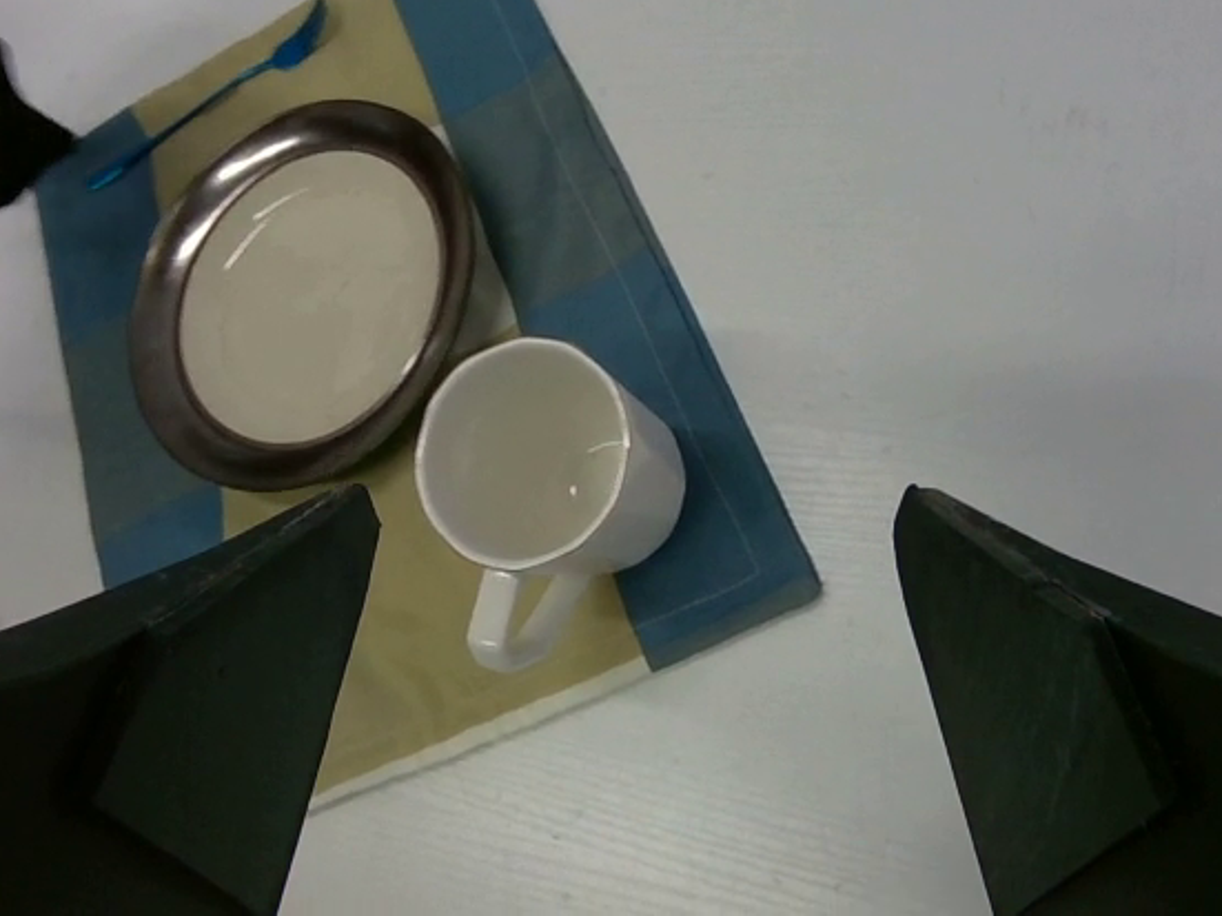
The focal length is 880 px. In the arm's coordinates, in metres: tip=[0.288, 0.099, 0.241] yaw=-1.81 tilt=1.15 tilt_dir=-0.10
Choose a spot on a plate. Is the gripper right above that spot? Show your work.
Plate: at (304, 296)
Spot straight below the gripper: (810, 574)
Offset right in the picture ≈ -0.269 m
Offset up in the picture ≈ 0.157 m
Picture right, in the arm's axes = (cos(yaw), sin(yaw)) = (cos(-1.81), sin(-1.81)) = (-0.237, -0.972)
Picture up, in the arm's axes = (-sin(yaw), cos(yaw)) = (0.972, -0.237)
Move = offset right × picture right + offset up × picture up = -0.269 × (-0.237, -0.972) + 0.157 × (0.972, -0.237) = (0.216, 0.224) m
New position = tip + move = (0.288, 0.099) + (0.216, 0.224) = (0.504, 0.323) m
Length of the move = √(0.216² + 0.224²) = 0.311 m
Lined up (within 0.02 m)? 0.311 ≥ 0.02, so no
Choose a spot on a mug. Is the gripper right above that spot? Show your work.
Mug: at (548, 462)
Spot straight below the gripper: (810, 574)
Offset right in the picture ≈ -0.104 m
Offset up in the picture ≈ 0.048 m
Picture right, in the arm's axes = (cos(yaw), sin(yaw)) = (cos(-1.81), sin(-1.81)) = (-0.237, -0.972)
Picture up, in the arm's axes = (-sin(yaw), cos(yaw)) = (0.972, -0.237)
Move = offset right × picture right + offset up × picture up = -0.104 × (-0.237, -0.972) + 0.048 × (0.972, -0.237) = (0.071, 0.090) m
New position = tip + move = (0.288, 0.099) + (0.071, 0.090) = (0.359, 0.189) m
Length of the move = √(0.071² + 0.090²) = 0.115 m
Lined up (within 0.02 m)? 0.115 ≥ 0.02, so no
